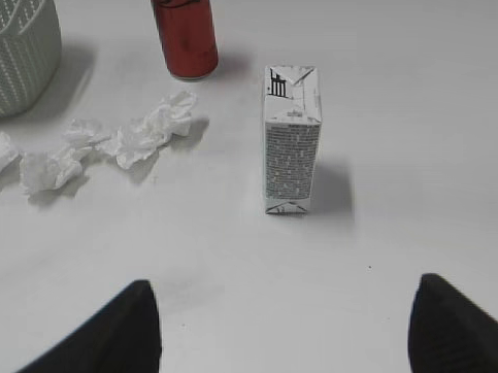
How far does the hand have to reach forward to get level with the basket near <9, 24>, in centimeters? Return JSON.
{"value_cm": 35.9}
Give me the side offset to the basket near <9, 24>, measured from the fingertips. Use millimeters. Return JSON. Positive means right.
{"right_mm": -225}
